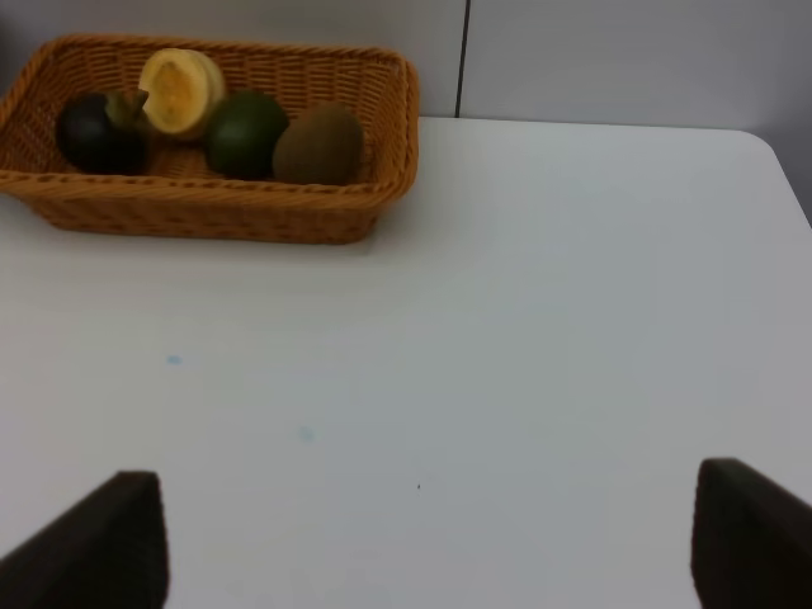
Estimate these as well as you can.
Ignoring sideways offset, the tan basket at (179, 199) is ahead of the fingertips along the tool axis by 37 cm.
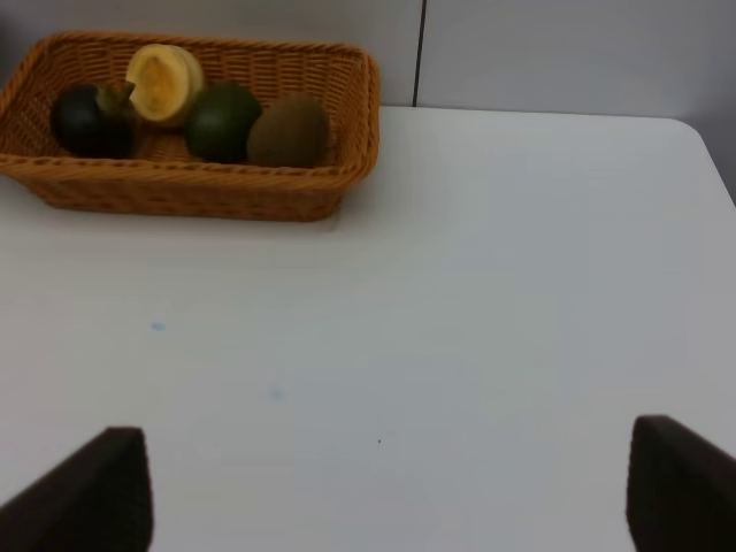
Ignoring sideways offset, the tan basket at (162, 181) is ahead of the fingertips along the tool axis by 37 cm.
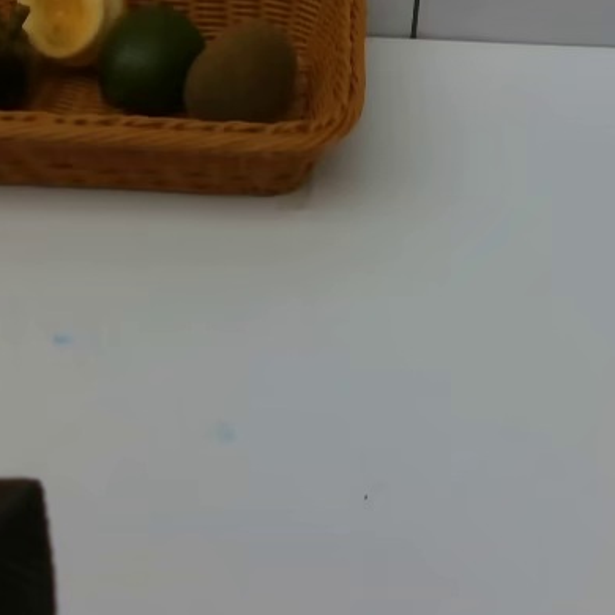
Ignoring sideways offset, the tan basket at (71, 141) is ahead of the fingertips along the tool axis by 37 cm.
